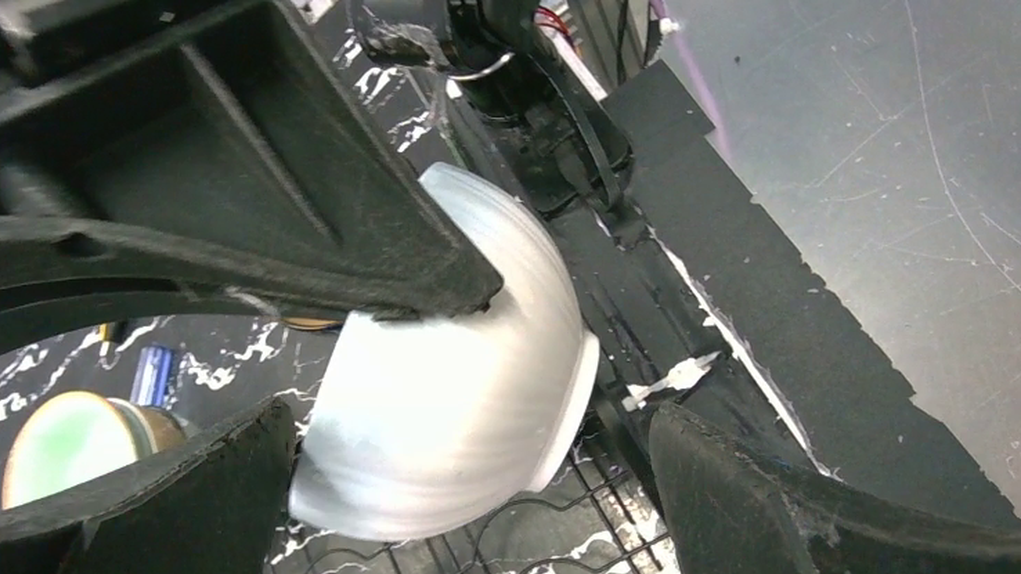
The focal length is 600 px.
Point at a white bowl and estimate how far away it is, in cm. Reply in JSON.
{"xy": [453, 400], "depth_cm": 13.7}
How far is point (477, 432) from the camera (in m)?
0.141
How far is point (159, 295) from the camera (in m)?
0.128
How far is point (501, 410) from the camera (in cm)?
14.2
